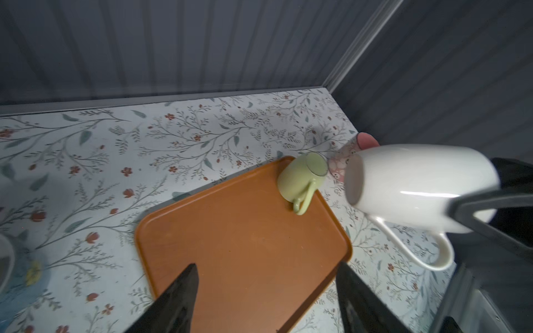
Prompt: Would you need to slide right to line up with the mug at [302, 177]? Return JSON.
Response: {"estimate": true}

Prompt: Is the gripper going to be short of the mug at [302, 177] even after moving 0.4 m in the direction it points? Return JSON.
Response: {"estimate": false}

